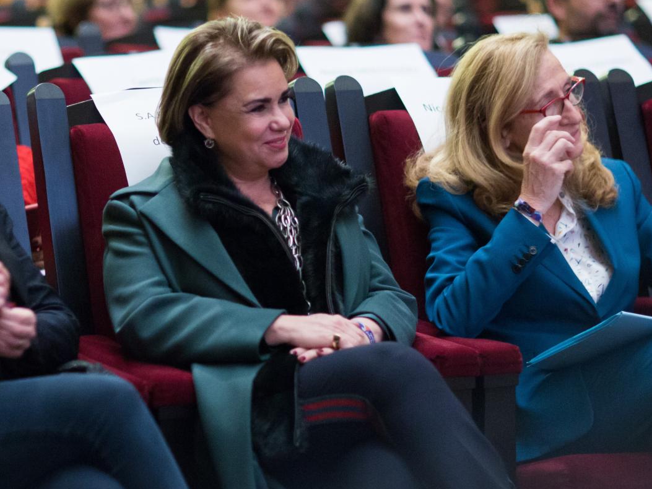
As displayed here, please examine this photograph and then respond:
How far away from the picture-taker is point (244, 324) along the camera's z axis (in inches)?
166

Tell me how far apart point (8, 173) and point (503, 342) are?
1004mm

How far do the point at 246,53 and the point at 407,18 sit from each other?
435 cm

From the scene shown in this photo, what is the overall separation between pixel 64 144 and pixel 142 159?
0.15 metres

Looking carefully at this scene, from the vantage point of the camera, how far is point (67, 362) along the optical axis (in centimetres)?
408

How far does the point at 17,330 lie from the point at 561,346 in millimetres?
1053

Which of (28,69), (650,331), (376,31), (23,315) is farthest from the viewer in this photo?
(376,31)

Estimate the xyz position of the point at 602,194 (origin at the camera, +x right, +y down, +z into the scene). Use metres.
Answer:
(0.50, -0.09, 4.96)

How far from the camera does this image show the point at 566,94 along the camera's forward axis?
488 cm

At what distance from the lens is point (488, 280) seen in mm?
4542

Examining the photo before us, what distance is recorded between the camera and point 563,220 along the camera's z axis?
496 cm

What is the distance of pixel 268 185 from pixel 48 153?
1.28ft

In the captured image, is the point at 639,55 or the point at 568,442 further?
the point at 639,55

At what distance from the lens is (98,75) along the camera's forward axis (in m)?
6.82

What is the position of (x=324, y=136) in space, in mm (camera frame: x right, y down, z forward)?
(-2, -205, 5171)

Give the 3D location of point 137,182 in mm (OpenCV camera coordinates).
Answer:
(-331, -109, 4779)

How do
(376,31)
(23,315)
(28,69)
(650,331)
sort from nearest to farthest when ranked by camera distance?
(23,315)
(650,331)
(28,69)
(376,31)

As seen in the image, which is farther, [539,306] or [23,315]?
[539,306]

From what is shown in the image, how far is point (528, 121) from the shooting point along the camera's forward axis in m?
4.93

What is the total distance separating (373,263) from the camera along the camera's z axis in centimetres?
472

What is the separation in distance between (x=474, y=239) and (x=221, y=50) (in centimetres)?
61

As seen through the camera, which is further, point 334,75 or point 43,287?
point 334,75

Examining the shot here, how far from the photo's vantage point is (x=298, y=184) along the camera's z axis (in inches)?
184
